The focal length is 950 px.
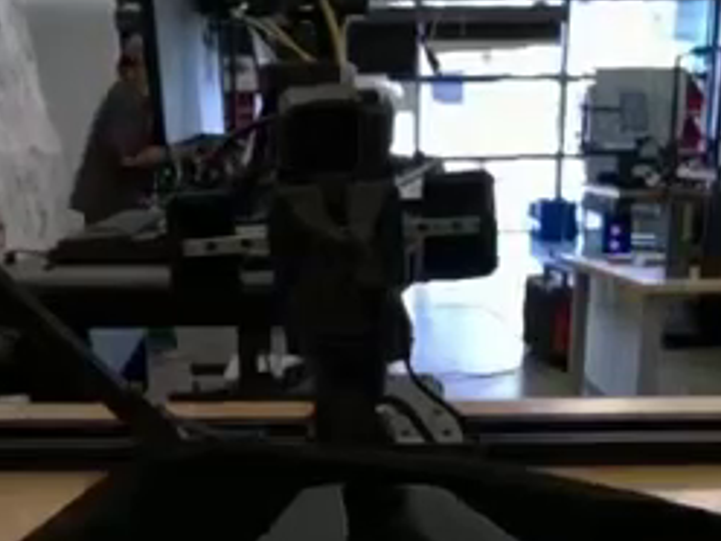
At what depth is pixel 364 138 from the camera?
1.887 feet

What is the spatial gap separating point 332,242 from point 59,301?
0.615 meters

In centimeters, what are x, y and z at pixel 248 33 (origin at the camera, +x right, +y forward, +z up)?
(-15.7, 131.6, 32.0)

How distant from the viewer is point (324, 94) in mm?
573

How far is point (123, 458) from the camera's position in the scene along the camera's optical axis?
27.35 inches

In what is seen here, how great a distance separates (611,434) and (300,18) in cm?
75.4

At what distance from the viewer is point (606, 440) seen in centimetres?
72.5

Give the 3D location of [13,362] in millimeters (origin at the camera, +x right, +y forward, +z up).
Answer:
(-393, 1030, -103)

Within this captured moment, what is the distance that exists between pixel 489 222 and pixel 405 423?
0.221 m

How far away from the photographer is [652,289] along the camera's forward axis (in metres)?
2.503

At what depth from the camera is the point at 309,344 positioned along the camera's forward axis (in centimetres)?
70.5

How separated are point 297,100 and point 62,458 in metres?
0.328

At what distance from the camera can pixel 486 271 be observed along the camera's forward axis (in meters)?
0.578

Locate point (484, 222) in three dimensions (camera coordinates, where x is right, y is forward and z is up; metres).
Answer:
(0.071, 0.573, 0.027)

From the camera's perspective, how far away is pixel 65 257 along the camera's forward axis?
1.130 metres

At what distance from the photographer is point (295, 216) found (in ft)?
1.716
